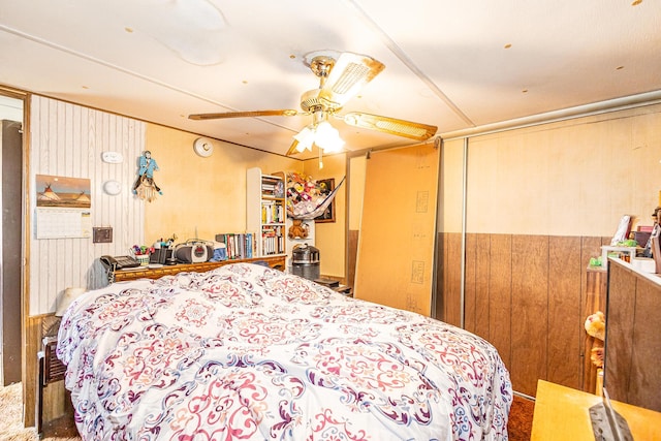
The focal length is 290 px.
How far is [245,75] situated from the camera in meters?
1.82

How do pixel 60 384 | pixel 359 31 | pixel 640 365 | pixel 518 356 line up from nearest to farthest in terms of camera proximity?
1. pixel 640 365
2. pixel 359 31
3. pixel 60 384
4. pixel 518 356

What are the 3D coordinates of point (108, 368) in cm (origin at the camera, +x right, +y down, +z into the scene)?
(-101, 67, 133)

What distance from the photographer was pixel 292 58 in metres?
1.61

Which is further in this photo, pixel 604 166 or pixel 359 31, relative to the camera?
pixel 604 166

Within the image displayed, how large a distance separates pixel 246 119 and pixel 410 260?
6.84 feet

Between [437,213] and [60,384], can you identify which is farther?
[437,213]

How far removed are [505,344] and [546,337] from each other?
33 cm

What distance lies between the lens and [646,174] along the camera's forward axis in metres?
2.07

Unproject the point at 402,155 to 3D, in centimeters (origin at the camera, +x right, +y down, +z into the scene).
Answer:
(79, -71, 321)

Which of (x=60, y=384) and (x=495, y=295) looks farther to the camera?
(x=495, y=295)

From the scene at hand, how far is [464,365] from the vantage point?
53.5 inches

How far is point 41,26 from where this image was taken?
4.54ft

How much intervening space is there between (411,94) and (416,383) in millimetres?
1790

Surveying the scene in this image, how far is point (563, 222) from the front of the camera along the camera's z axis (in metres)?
2.38

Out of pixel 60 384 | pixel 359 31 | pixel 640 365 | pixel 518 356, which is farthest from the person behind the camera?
pixel 518 356

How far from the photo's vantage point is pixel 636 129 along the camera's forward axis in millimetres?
2102

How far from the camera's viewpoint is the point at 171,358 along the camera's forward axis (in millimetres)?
1357

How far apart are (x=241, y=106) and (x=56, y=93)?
1.26 m

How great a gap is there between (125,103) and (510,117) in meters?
3.09

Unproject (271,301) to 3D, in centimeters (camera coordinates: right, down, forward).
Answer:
(-45, 61, 220)

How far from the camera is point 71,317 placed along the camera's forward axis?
73.4 inches

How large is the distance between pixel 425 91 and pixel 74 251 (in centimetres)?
284
